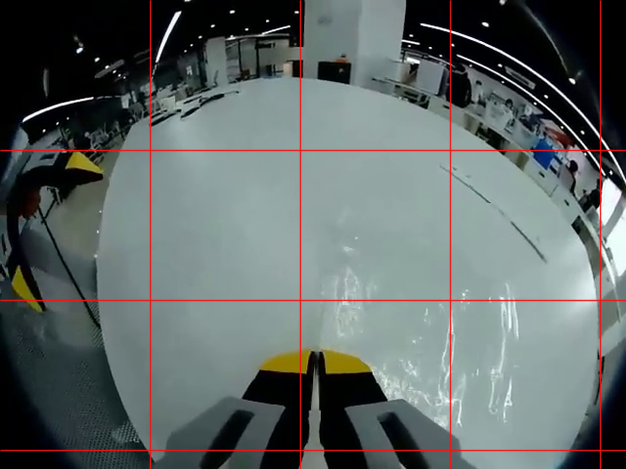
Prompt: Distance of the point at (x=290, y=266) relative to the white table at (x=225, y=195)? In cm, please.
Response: 14.3 centimetres

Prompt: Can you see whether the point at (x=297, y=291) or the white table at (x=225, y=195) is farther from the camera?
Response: the white table at (x=225, y=195)

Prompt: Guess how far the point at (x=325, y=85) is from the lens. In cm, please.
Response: 85.6 centimetres

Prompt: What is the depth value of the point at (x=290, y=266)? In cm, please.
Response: 19.0 centimetres

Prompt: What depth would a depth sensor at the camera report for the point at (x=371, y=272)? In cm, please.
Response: 18.9 centimetres

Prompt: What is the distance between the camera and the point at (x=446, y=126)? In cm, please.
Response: 58.8 centimetres

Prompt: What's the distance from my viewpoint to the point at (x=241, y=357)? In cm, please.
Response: 13.9 centimetres

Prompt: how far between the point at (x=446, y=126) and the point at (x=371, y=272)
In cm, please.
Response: 81.5 centimetres

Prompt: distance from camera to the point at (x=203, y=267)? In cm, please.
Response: 18.5 centimetres

